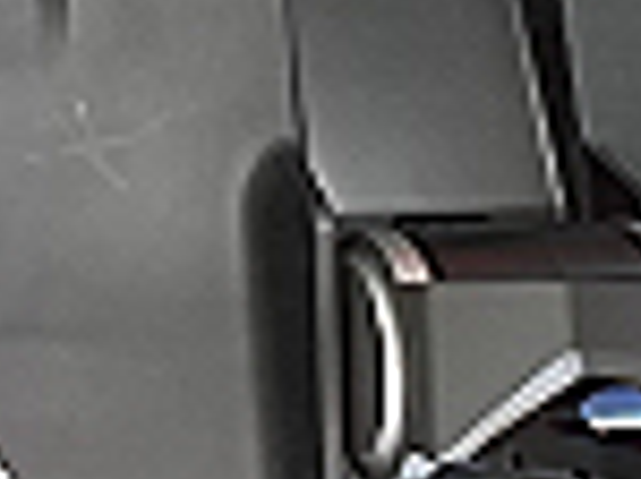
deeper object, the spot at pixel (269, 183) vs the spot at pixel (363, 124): The spot at pixel (363, 124)
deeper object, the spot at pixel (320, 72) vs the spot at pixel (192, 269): The spot at pixel (320, 72)
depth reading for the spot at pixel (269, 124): 43.1 centimetres
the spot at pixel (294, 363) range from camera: 40.9 centimetres
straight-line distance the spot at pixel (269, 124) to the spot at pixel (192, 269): 9.2 centimetres
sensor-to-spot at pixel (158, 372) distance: 39.4 centimetres
